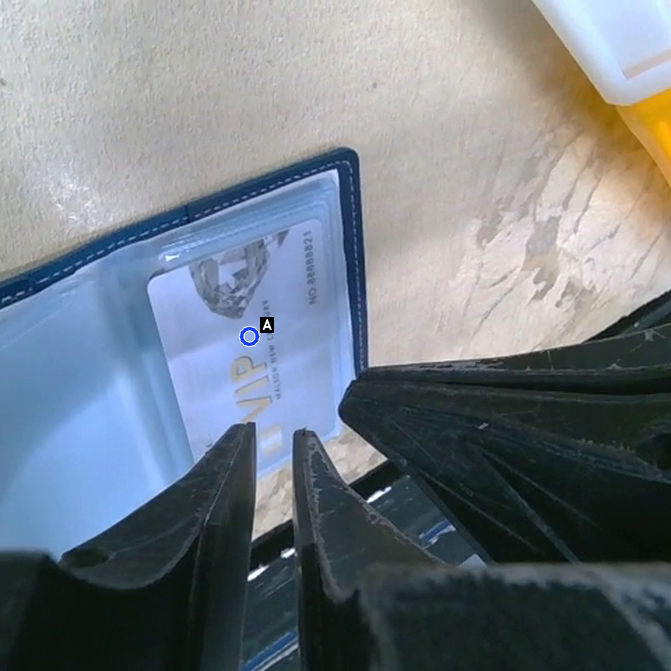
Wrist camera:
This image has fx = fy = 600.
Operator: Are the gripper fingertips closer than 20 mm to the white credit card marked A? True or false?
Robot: False
